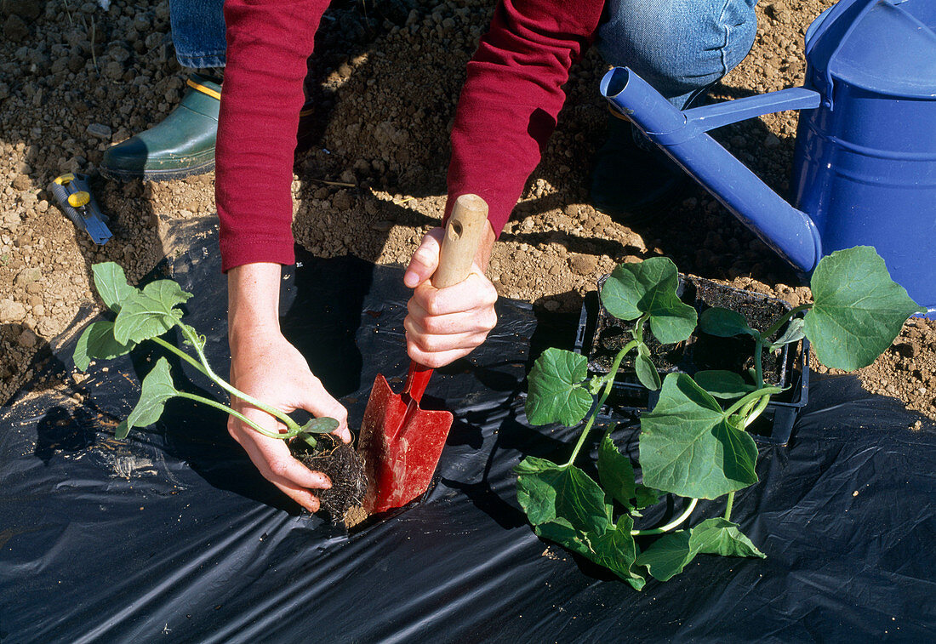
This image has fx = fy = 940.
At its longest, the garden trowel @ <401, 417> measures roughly 25 centimetres.
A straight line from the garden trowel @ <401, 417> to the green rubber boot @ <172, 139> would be 43 centimetres long.
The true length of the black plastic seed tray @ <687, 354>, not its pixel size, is 20 centimetres.
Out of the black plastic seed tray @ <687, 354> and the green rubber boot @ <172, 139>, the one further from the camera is the green rubber boot.
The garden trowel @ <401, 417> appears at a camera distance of 73 centimetres.
